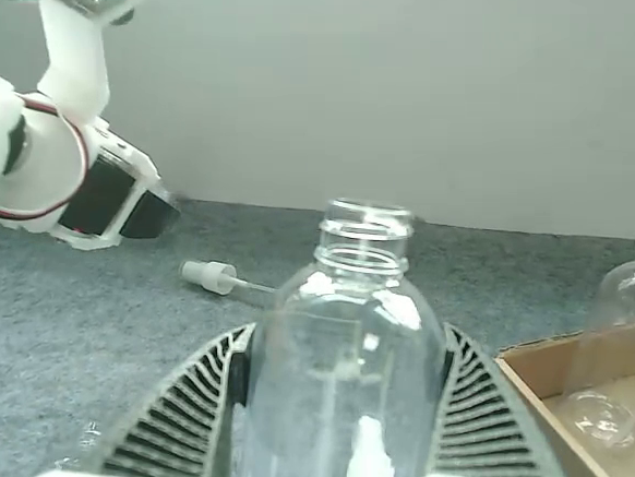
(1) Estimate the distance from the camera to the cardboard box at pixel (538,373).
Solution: roughly 26.9 centimetres
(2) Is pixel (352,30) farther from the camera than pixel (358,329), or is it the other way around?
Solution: pixel (352,30)
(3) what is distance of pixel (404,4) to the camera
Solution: roughly 39.3 centimetres
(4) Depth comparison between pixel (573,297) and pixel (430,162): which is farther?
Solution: pixel (430,162)
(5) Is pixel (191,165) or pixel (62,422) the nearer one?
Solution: pixel (62,422)
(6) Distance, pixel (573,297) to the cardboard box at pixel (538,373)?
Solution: roughly 12.6 centimetres
